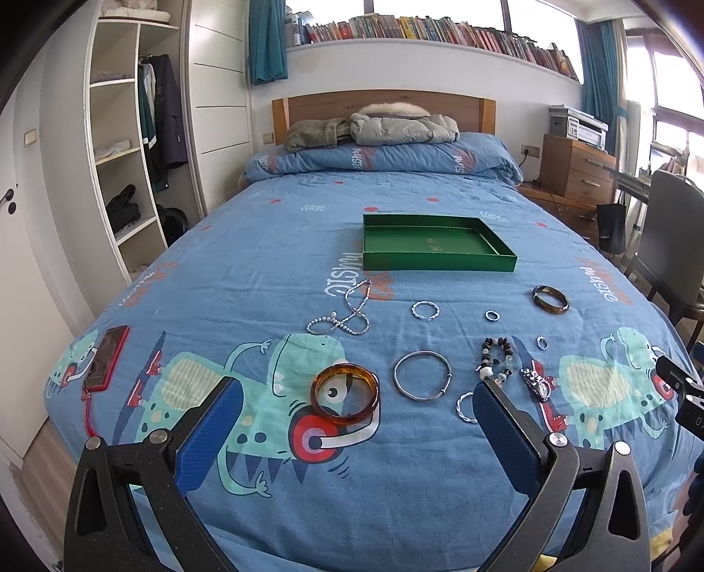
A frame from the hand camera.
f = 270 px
Query: Depth comparison between the surface at 259,142 and the surface at 443,102: which is farther?
Options: the surface at 443,102 | the surface at 259,142
Result: the surface at 259,142
Query: is the surface at 287,156 behind the surface at 427,228 depth-wise
Options: No | Yes
Result: Yes
Query: Is the surface at 437,112 more than 110 centimetres from where the picture was taken?
Options: Yes | No
Result: Yes
Query: please estimate depth for the surface at 519,368
Options: 129 centimetres | 273 centimetres | 61 centimetres | 29 centimetres
Result: 29 centimetres
Query: Depth reading at the surface at 303,195?
Options: 172 centimetres | 95 centimetres
Result: 95 centimetres
Query: Let me check the distance from the surface at 287,156 to the surface at 519,368.
Options: 238 centimetres | 145 centimetres
Result: 145 centimetres
Query: How far is the surface at 443,102 located from the surface at 259,142?
Options: 226 centimetres | 138 centimetres
Result: 138 centimetres
